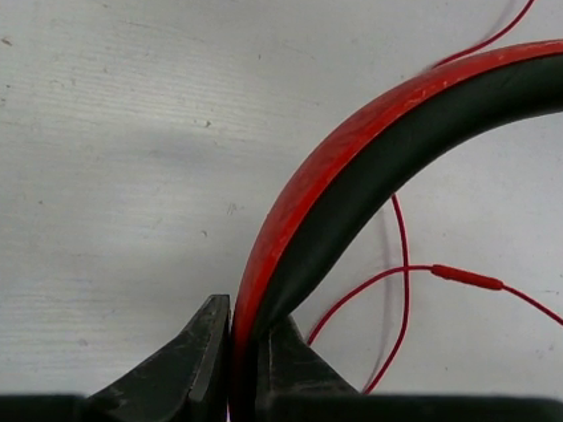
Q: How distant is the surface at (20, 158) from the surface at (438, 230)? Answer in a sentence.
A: A straight line from the surface at (438, 230) to the surface at (20, 158) would be 0.262 meters long.
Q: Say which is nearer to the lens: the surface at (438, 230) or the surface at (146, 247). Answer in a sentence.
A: Between the surface at (438, 230) and the surface at (146, 247), the lens is nearest to the surface at (146, 247).
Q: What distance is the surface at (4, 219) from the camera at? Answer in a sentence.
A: From where the picture was taken, the surface at (4, 219) is about 0.222 meters away.
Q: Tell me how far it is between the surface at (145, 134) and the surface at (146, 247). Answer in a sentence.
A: From the surface at (145, 134) to the surface at (146, 247) it is 0.055 meters.
